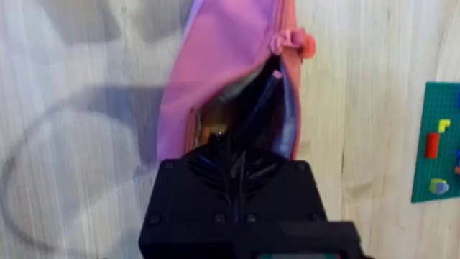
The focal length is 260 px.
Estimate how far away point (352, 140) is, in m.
0.313
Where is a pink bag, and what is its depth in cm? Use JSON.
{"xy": [241, 32], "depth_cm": 18.5}
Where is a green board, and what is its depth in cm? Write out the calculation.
Location: (441, 92)
Edge pixels: (435, 82), (435, 199)
Apparent span = 199 - 82 = 117 px
True span ~ 16.3 cm
Distance from the camera = focal length * true span / apparent span = 260 * 16.3 / 117 = 36.2 cm
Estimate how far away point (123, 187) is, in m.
0.247
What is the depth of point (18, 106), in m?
0.214
